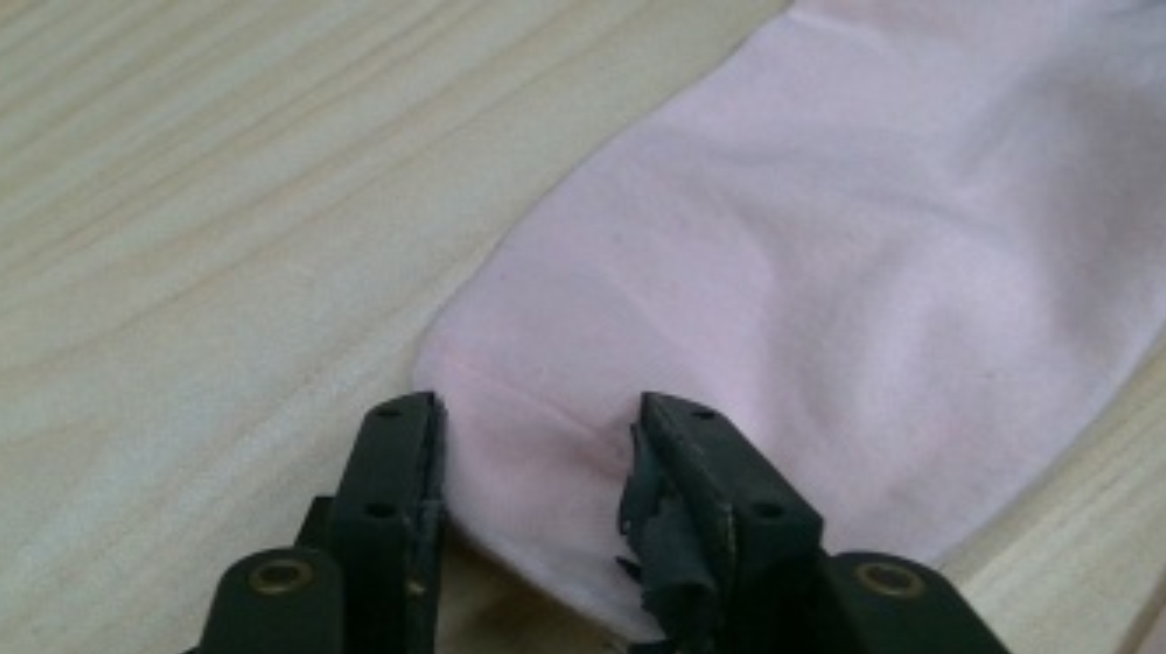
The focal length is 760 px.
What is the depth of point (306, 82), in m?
0.137
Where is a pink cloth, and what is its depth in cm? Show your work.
Location: (873, 253)
Edge pixels: (698, 87), (1014, 493)
Span in the image = sqrt((1014 - 698)^2 + (493 - 87)^2) = 514 px
Real span: about 8.2 cm
Distance from the camera = focal length * real span / span in the image = 760 * 8.2 / 514 = 12.1 cm
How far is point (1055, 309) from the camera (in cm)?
11.8
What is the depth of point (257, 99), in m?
0.136
